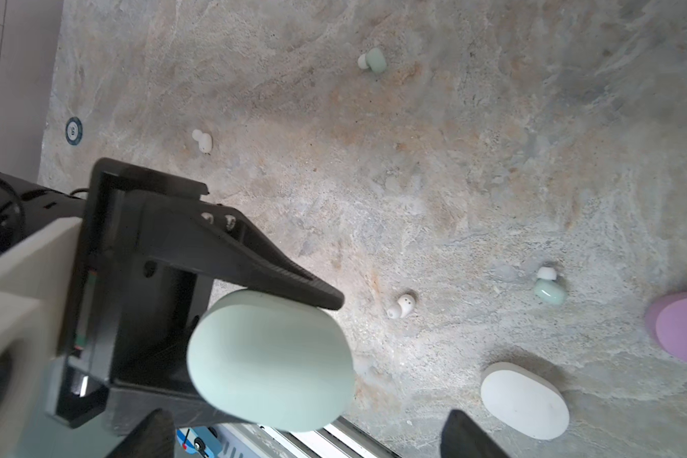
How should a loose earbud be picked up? Gently, with a light, precise grip.
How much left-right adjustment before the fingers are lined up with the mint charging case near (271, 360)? Left by 0.8 centimeters.
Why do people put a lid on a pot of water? To make it boil faster.
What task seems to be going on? A robot picking up or moving earbud cases.
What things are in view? A black robot gripper, loose white and mint earbuds, mint, white and purple rounded cases, and a small round disc on a stone-look surface.
